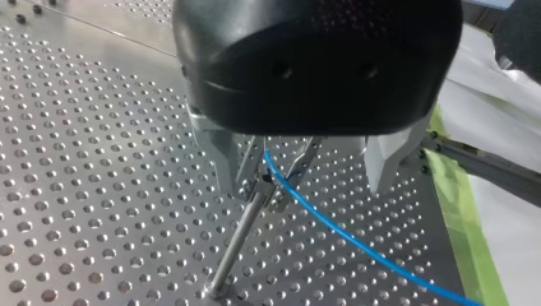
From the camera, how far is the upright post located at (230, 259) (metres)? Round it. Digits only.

0.26

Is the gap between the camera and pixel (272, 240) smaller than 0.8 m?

Yes.

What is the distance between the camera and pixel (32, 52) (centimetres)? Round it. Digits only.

40

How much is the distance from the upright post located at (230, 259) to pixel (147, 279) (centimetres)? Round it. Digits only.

7

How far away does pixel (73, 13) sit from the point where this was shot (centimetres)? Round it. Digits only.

47

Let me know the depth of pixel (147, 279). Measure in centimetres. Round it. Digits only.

28

